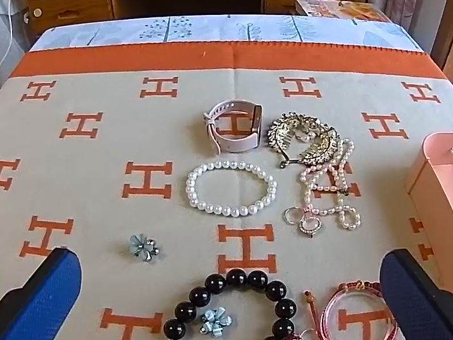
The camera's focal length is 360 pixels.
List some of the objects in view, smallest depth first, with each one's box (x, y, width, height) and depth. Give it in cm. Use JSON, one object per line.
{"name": "blue flower earring", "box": [200, 307, 33, 31], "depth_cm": 22.2}
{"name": "blue flower earring", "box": [129, 234, 31, 28], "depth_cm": 26.5}
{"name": "pearl necklace", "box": [283, 139, 78, 99], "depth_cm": 29.3}

